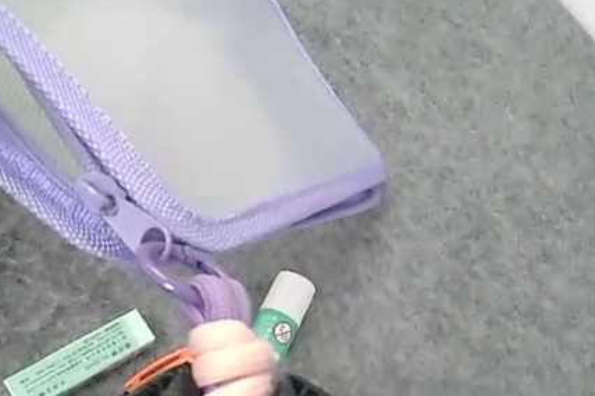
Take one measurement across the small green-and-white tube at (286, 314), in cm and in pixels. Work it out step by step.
Real span ~ 2.1 cm
Edges: (262, 303), (302, 322)
Apparent span = sqrt((302 - 262)**2 + (322 - 303)**2) = 44 px
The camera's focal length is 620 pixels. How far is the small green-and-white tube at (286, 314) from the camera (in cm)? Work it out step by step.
Distance = focal length * real span / apparent span = 620 * 2.1 / 44 = 29.6 cm
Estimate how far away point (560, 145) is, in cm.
39.6
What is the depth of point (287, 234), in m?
0.317
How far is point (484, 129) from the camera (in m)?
0.379
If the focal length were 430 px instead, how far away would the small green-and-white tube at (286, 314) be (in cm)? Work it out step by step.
Distance = focal length * real span / apparent span = 430 * 2.1 / 44 = 20.5 cm
